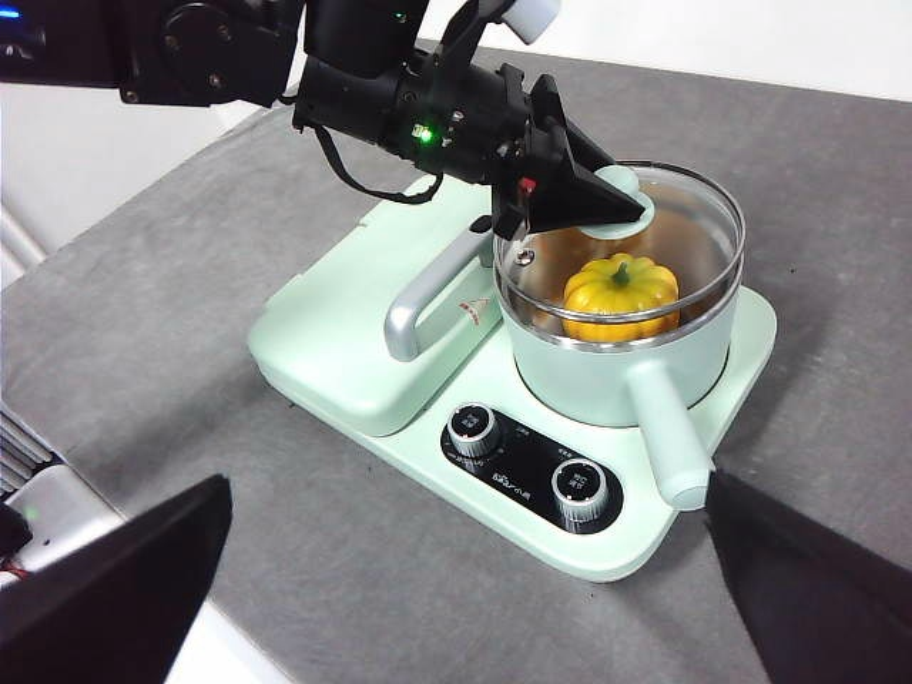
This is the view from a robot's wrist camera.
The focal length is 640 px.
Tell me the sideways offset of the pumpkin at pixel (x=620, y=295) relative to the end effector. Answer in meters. right: 0.104m
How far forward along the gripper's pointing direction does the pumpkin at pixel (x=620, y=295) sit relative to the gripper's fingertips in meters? 0.316m
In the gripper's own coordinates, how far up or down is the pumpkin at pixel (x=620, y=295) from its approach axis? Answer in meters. down: 0.058m
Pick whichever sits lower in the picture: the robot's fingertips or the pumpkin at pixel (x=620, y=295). the robot's fingertips
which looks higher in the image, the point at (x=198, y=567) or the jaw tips the jaw tips
